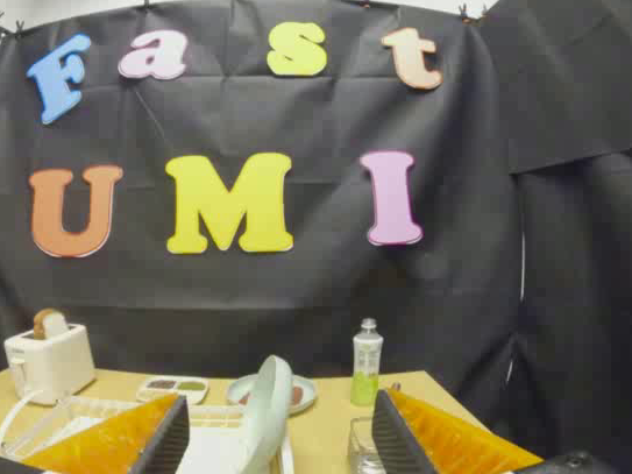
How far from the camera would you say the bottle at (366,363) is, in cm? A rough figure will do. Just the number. 72
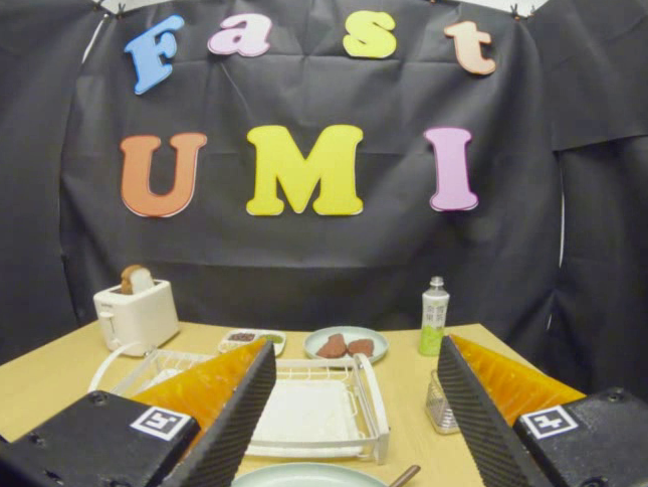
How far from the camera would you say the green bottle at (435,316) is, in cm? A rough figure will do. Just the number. 68
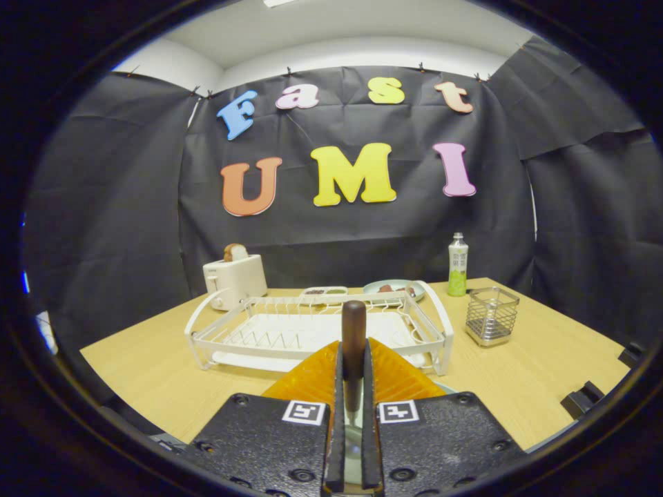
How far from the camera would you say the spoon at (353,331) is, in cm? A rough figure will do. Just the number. 12
